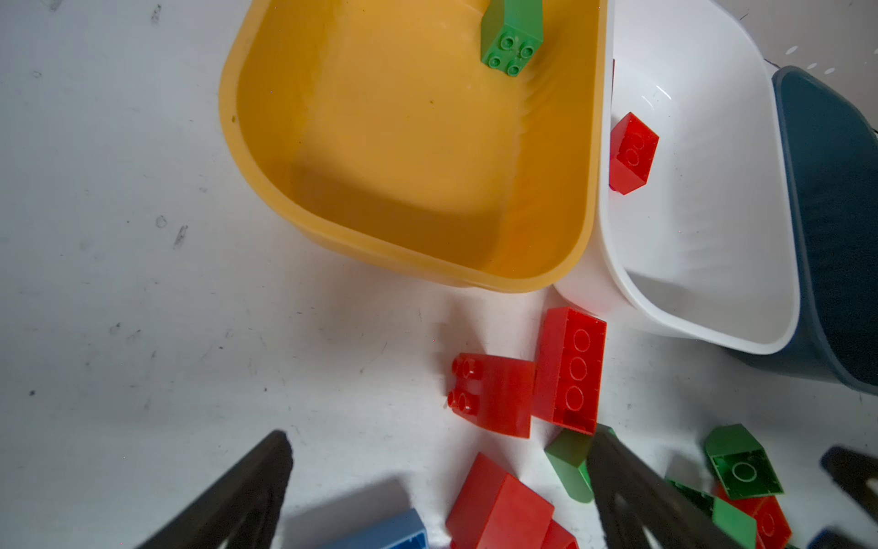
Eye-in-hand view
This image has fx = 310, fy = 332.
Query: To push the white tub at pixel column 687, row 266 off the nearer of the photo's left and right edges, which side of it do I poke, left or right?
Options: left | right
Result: left
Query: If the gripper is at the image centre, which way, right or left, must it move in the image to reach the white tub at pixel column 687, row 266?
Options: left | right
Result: right
